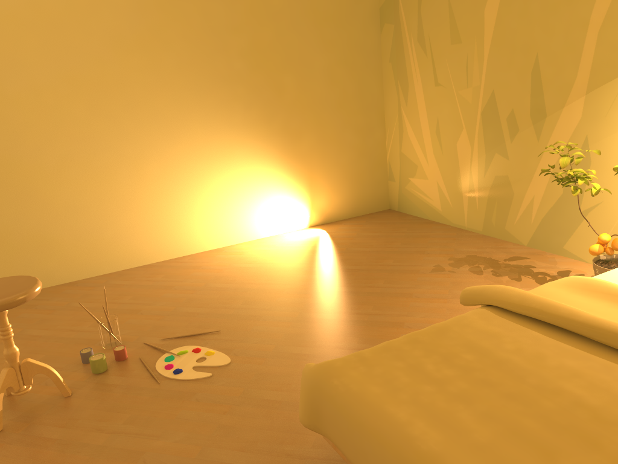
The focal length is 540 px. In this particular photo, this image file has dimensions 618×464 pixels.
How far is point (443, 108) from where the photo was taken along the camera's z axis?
422cm

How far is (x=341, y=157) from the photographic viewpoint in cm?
479

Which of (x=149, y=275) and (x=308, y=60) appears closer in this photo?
(x=149, y=275)

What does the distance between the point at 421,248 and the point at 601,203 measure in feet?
3.99

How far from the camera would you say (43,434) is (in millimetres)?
2140

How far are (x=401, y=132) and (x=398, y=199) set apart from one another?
0.64 m

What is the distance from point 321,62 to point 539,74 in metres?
1.81

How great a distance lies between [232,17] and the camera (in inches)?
161

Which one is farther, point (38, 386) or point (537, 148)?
point (537, 148)

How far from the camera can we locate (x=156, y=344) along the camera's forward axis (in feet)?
9.25

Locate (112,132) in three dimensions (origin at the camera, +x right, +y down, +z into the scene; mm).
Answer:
(-1414, -714, 3851)

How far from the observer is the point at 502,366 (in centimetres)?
153

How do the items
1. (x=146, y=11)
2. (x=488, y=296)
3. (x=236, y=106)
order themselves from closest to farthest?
(x=488, y=296) < (x=146, y=11) < (x=236, y=106)

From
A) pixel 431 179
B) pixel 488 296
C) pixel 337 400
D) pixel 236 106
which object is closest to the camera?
pixel 337 400

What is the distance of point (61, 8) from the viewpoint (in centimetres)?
355

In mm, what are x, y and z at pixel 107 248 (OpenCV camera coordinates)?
(-1504, 119, 3998)

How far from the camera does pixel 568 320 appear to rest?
1.65 m

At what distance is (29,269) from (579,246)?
371cm

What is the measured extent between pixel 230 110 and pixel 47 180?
1.43m

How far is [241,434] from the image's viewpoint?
202cm

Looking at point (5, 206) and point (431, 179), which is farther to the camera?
point (431, 179)

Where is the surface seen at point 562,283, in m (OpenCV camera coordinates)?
(0.97, 0.20, 2.04)

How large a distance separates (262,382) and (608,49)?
2582 millimetres
